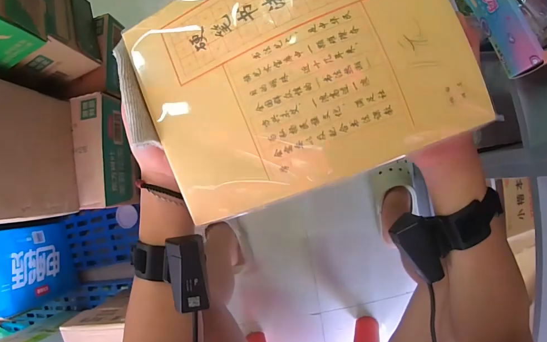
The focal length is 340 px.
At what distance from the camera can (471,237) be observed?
26.2cm

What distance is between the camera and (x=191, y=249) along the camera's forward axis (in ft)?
0.911

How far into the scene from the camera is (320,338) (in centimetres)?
86.4

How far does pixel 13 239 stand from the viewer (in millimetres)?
652

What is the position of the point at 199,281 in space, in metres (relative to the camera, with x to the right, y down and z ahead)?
(-0.064, 0.096, 0.283)

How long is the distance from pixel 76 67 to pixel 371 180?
73.0cm

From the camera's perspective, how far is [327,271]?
87.8 cm

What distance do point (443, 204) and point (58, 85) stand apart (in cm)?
71.0

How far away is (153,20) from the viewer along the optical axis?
0.259 meters

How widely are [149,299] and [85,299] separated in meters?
0.825

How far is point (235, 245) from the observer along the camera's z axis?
2.722ft

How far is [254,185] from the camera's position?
0.870 feet

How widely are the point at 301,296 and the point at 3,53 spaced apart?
34.85 inches

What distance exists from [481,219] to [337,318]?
0.692 metres

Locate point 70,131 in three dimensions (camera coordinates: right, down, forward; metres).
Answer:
(-0.416, -0.081, 0.612)

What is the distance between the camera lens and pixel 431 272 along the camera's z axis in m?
0.286

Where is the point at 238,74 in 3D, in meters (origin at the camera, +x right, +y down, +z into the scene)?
(-0.026, -0.073, 0.250)
